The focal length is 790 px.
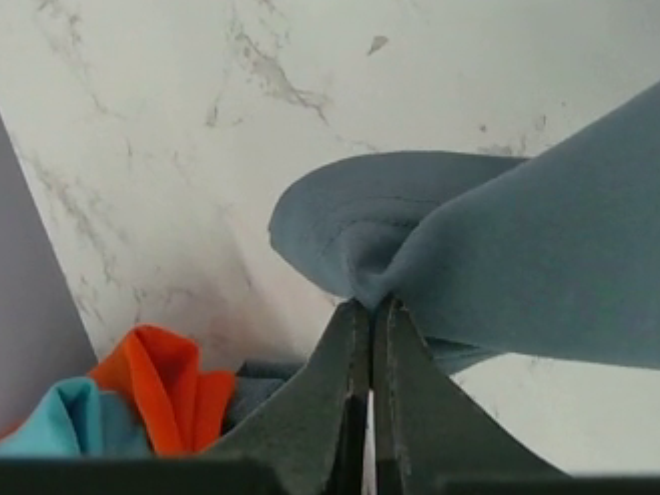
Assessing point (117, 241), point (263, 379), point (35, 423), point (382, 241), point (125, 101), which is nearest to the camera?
point (382, 241)

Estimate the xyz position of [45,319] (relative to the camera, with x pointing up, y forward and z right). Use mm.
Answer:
(-51, 575, -202)

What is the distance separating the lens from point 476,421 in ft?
0.29

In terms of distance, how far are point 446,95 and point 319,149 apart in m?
0.07

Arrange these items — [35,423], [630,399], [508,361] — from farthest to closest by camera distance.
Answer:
[35,423]
[508,361]
[630,399]

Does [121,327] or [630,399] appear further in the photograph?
[121,327]

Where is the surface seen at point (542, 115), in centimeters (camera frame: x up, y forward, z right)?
(5.3, 30.8, 8.5)

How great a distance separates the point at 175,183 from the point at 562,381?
23.6 cm

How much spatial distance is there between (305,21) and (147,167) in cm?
14.3

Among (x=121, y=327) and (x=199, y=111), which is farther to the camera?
(x=121, y=327)

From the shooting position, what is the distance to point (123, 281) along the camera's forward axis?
19.46 inches

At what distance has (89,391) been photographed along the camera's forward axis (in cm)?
37.4

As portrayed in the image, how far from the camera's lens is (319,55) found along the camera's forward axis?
14.39 inches

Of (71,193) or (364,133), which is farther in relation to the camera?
(71,193)

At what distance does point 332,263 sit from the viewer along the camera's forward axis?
0.538 feet

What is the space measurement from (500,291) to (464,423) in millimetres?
84

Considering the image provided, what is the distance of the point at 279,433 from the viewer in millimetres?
85

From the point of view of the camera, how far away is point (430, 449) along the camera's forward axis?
79 millimetres

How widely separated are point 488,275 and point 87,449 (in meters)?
0.26

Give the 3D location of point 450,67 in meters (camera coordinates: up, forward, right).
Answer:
(0.076, 0.327, 0.051)

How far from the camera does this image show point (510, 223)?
0.17 m

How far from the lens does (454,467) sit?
0.07 m
